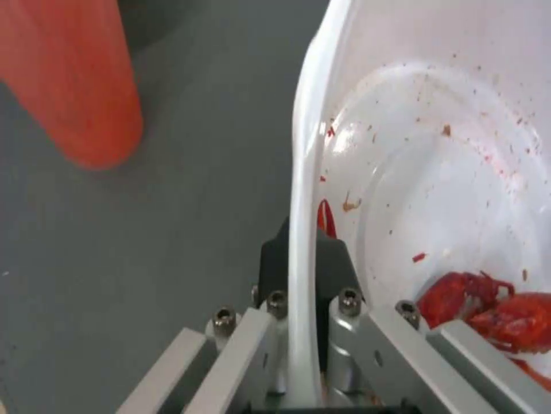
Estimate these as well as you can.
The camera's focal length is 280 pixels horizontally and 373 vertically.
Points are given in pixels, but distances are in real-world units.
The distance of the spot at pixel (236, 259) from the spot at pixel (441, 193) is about 13.1 centimetres.
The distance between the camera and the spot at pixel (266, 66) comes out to 25.3 centimetres.
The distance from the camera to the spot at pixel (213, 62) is 24.4 centimetres.
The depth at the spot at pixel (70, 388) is 14.9 centimetres.
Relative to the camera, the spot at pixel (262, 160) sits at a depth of 21.8 centimetres.
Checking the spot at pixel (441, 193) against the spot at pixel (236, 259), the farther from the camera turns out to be the spot at pixel (236, 259).
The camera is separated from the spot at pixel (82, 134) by 16.7 centimetres.
